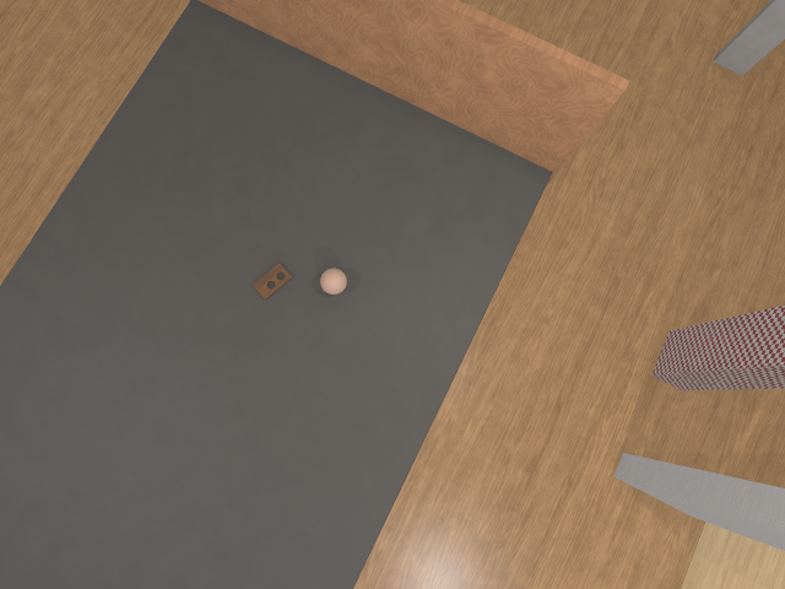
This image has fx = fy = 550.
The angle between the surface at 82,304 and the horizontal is 0°.
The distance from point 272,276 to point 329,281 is 136 mm.
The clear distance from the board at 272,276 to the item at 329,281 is 67 mm.
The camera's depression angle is 79°.
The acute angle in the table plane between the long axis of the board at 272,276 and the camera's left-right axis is 42°.
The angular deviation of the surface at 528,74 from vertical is 0°.
